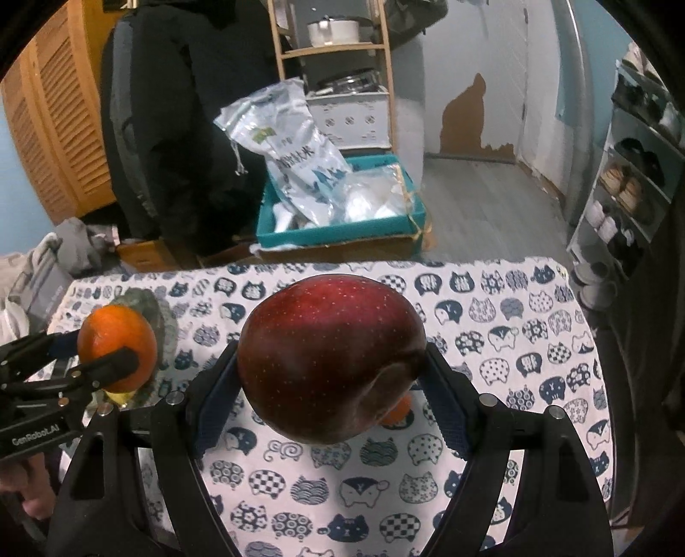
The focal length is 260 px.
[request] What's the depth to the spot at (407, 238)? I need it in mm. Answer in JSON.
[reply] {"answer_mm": 531}
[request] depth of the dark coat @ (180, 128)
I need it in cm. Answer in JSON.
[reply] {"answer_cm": 45}
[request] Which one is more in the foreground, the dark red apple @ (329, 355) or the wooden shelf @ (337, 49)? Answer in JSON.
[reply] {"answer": "dark red apple"}
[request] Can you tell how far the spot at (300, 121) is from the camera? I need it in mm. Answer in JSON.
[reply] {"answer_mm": 539}
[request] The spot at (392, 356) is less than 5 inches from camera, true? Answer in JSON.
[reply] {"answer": true}
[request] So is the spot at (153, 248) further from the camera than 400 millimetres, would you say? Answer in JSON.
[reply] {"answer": true}
